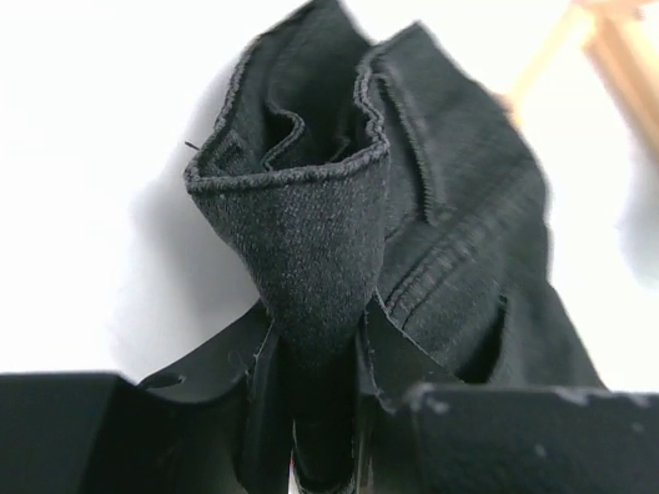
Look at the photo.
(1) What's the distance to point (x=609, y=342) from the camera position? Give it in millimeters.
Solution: Its depth is about 323mm.
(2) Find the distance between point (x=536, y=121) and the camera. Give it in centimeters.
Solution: Depth: 27.4cm.
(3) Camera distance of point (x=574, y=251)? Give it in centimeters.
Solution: Looks like 29.9cm.
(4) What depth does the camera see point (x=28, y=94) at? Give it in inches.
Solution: Its depth is about 6.8in.
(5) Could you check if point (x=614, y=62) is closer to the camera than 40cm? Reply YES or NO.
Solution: YES
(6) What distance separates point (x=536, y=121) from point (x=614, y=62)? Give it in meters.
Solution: Estimated: 0.057m.
